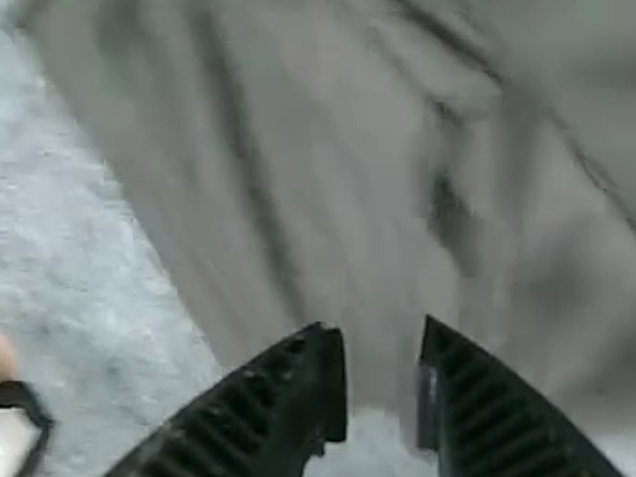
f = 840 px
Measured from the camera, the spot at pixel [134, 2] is 0.172 m away.
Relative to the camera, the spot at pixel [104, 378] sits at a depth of 0.225 m.
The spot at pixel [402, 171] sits 0.177 m from the camera.
